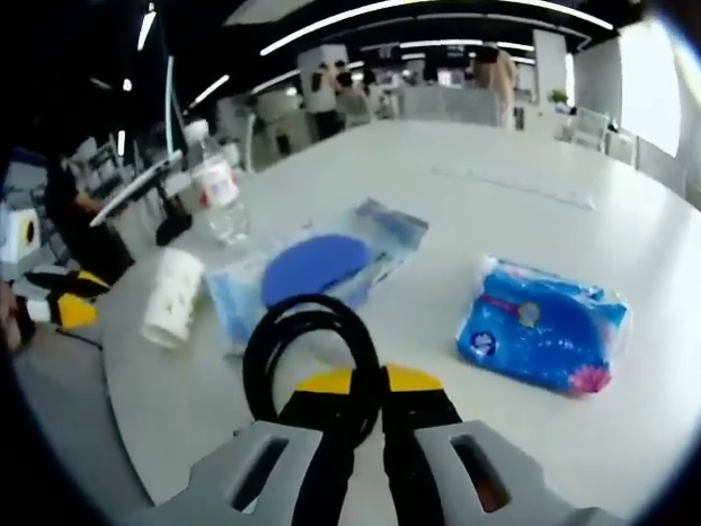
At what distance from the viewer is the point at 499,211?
25.3cm

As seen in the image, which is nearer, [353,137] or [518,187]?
[518,187]

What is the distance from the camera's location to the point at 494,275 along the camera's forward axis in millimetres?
139

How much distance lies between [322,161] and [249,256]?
0.346 metres

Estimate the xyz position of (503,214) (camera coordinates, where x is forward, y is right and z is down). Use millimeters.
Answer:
(248, 187, -60)

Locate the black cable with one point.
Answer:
(305, 362)

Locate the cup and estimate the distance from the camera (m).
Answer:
(175, 295), 0.171 m

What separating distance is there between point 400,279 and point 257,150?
4.514 metres

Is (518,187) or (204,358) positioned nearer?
(204,358)

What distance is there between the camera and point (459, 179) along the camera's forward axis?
0.338 metres

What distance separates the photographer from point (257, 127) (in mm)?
3636

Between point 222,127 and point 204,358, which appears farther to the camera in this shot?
point 222,127

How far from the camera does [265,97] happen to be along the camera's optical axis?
3.246 m

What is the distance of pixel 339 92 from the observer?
252.1 centimetres

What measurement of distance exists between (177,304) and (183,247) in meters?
0.237

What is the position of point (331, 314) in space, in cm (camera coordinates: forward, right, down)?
(15.5, -1.2, 3.4)

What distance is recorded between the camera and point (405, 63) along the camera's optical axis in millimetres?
2363

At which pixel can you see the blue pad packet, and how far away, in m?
[313, 267], 0.215 m

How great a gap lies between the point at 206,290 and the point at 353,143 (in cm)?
57.2

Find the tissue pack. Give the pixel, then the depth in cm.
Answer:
[542,326], 12.5 cm

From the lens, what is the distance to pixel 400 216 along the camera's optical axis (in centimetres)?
23.0
